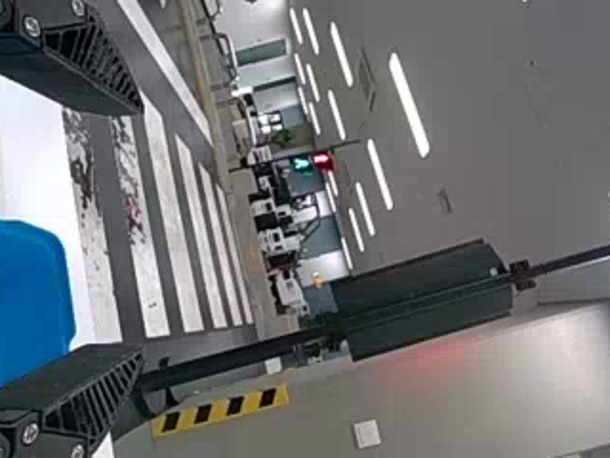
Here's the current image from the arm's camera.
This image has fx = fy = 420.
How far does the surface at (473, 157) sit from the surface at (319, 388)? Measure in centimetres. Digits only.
244.3
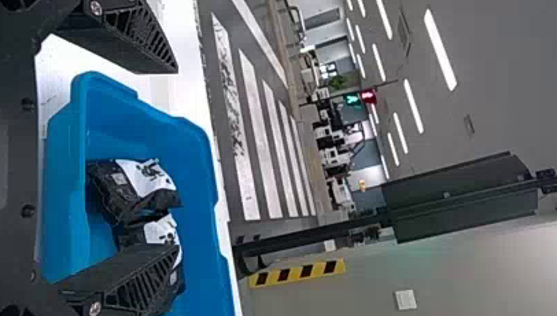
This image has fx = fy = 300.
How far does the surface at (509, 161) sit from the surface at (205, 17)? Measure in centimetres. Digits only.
286.4
